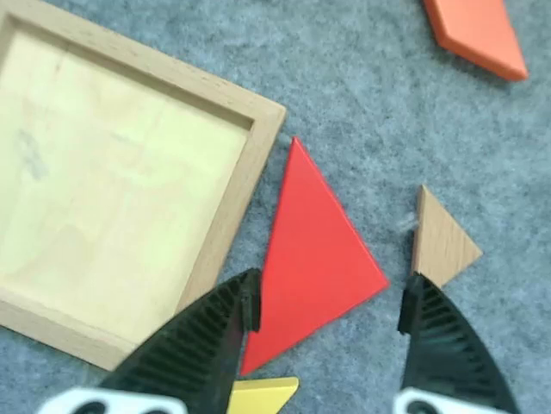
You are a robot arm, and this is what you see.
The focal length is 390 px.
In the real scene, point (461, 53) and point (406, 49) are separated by 2.0 centimeters, point to point.
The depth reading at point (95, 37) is 14.9 centimeters.
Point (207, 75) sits 14.6 centimeters from the camera.
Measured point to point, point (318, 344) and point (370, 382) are 2.6 centimeters apart.
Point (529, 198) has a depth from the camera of 15.7 centimeters.
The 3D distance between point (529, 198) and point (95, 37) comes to 18.1 centimeters.
